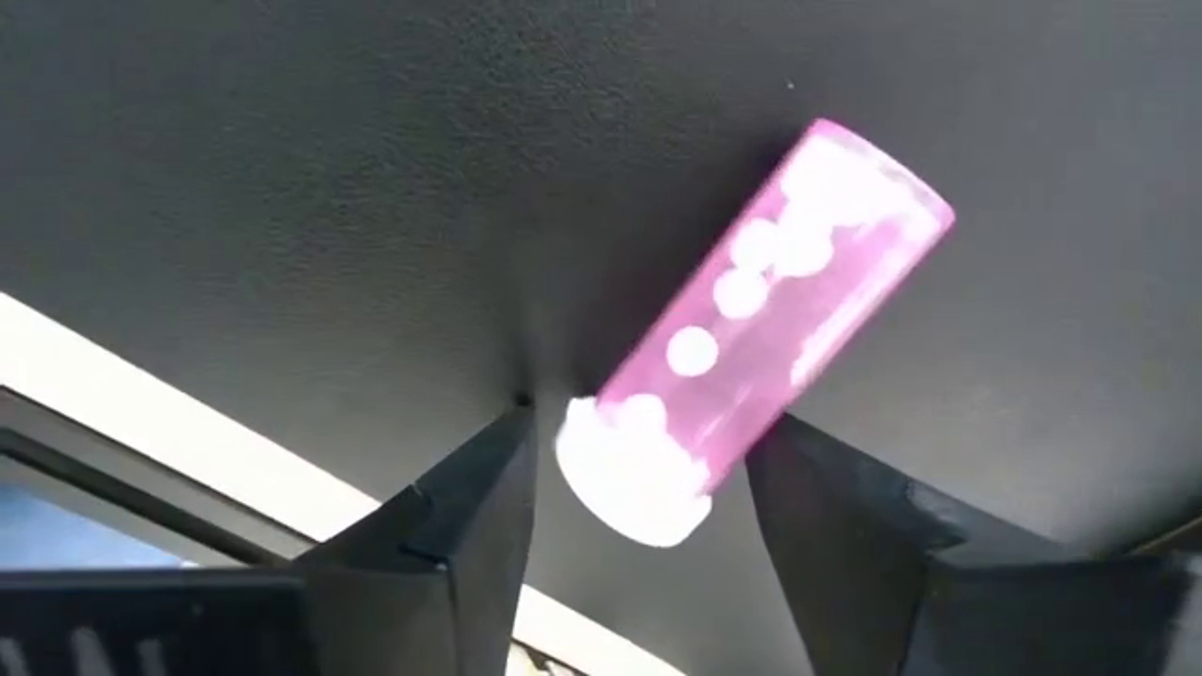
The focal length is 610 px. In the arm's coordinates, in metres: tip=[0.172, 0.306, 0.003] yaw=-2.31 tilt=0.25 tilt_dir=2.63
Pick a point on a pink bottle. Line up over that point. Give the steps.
Pink bottle: at (754, 329)
Going straight down, the gripper lands at: (658, 440)
Error right in the image: about 0.009 m
Error up in the image: about 0.034 m
Image right, in the arm's axes = (cos(yaw), sin(yaw)) = (cos(-2.31), sin(-2.31)) = (-0.674, -0.739)
Image up, in the arm's axes = (-sin(yaw), cos(yaw)) = (0.739, -0.674)
Move = error right * image right + error up * image up = 0.009 * (-0.674, -0.739) + 0.034 * (0.739, -0.674) = (0.019, -0.030) m
Goal = tip + move = (0.172, 0.306) + (0.019, -0.030) = (0.191, 0.276) m
Distance to move = sqrt(0.019^2 + (-0.030)^2) = 0.036 m
Lined up already (within 0.02 m)? 0.036 >= 0.02, so no
